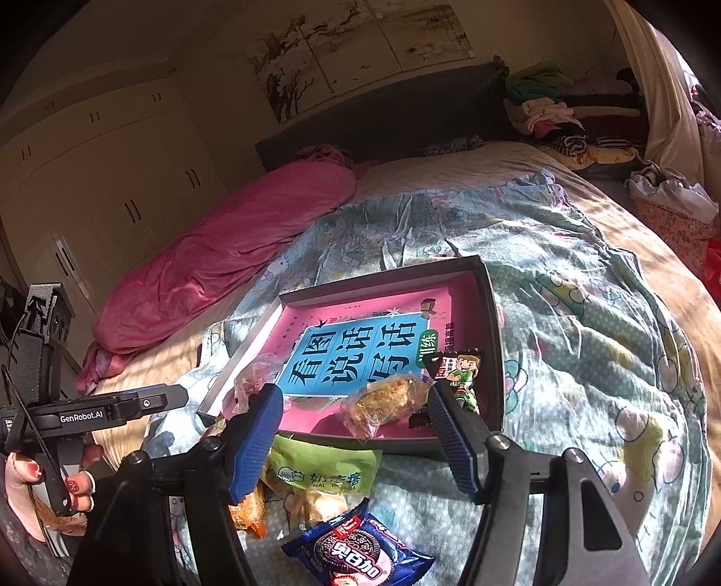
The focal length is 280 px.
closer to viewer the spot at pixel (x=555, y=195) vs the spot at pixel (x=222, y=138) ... The spot at pixel (x=555, y=195)
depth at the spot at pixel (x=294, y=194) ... 877 millimetres
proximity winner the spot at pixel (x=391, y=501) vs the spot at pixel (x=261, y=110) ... The spot at pixel (x=391, y=501)
